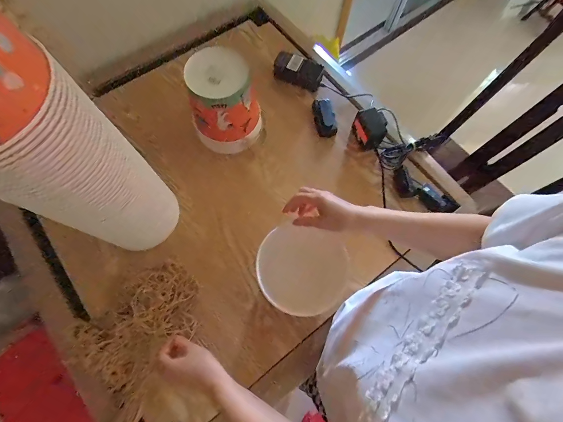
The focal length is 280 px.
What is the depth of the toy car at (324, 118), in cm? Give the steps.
Opposite edges: (321, 99), (328, 138)
True span ≈ 10.3 cm
Apparent span = √((328 − 321)² + (138 − 99)²) = 40 px
Depth = focal length × true span ÷ apparent span = 280 × 10.3 ÷ 40 = 72.1 cm
